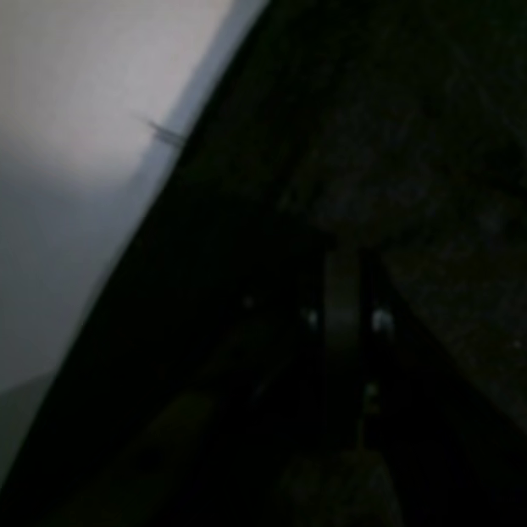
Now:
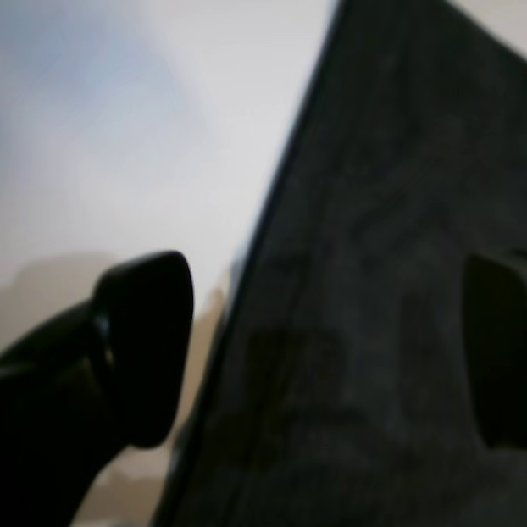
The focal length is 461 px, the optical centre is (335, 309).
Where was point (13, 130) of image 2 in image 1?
out of view
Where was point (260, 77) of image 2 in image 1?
out of view
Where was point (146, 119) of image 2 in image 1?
out of view
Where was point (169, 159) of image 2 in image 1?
out of view
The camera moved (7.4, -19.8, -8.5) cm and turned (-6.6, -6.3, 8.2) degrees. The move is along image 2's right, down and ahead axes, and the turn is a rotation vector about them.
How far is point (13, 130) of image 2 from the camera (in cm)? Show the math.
In image 1: out of view, so can't triangulate
Depth: about 15.9 cm
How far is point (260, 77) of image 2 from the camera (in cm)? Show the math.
In image 1: out of view, so can't triangulate
Depth: about 17.0 cm
